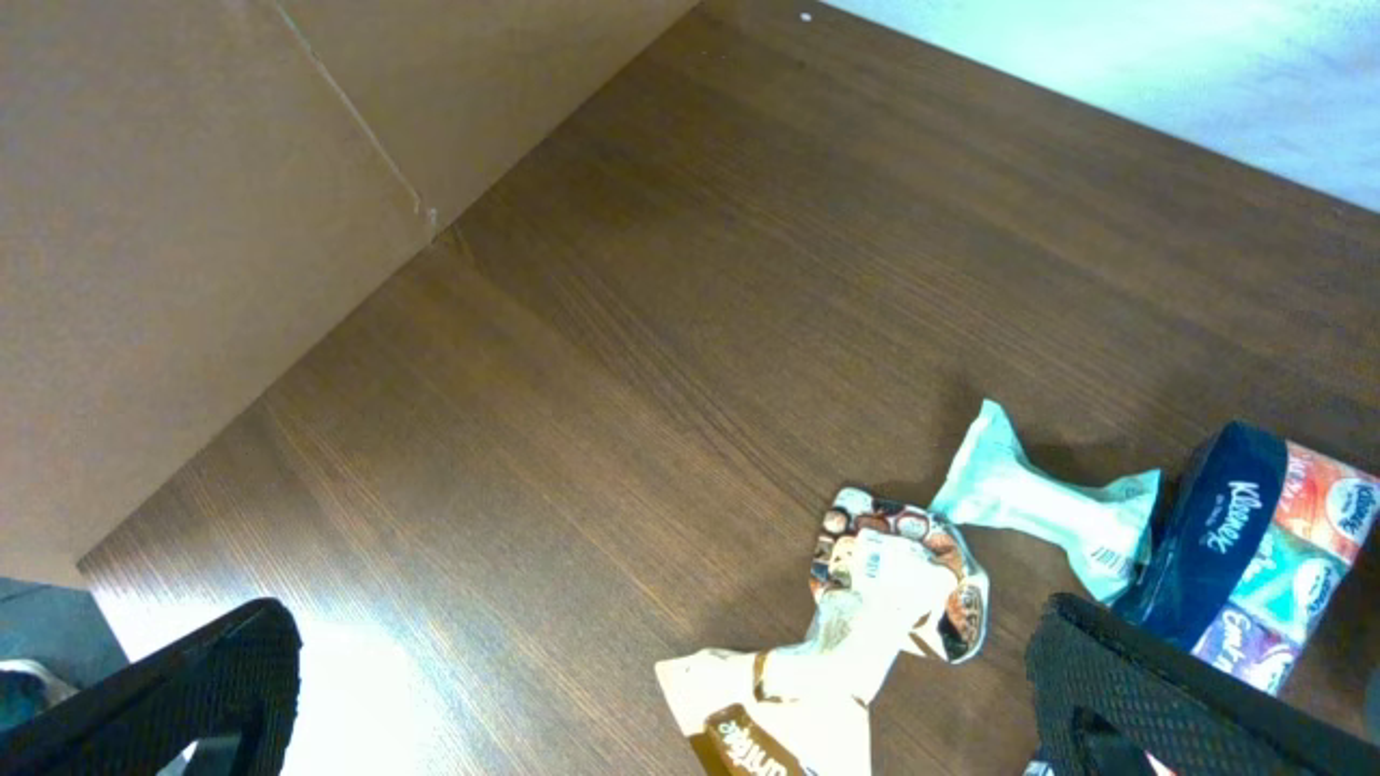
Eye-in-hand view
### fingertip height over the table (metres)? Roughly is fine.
~0.35 m

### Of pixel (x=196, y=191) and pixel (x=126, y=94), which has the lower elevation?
Pixel (x=196, y=191)

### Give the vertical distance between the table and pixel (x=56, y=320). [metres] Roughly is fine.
~0.16 m

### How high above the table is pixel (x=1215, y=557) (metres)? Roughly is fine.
~0.06 m

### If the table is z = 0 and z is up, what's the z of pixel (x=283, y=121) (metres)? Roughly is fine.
~0.17 m

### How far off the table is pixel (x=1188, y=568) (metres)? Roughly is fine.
~0.05 m

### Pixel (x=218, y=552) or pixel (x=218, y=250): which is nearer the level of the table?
Pixel (x=218, y=552)

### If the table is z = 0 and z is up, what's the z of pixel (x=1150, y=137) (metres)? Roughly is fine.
~0.00 m

